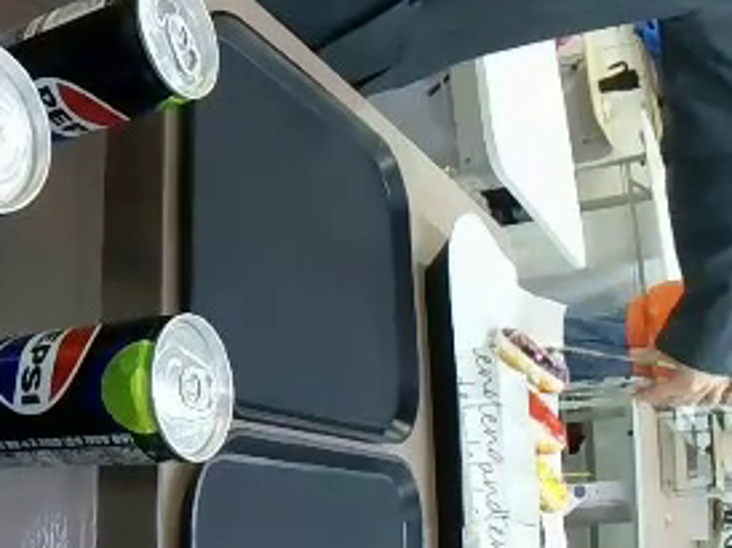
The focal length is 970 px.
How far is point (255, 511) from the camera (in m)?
0.586
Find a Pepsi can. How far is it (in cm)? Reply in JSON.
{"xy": [129, 49], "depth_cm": 33.5}
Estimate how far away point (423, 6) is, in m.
0.734
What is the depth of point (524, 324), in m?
1.035
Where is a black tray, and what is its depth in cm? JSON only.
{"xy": [297, 193], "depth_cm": 68.2}
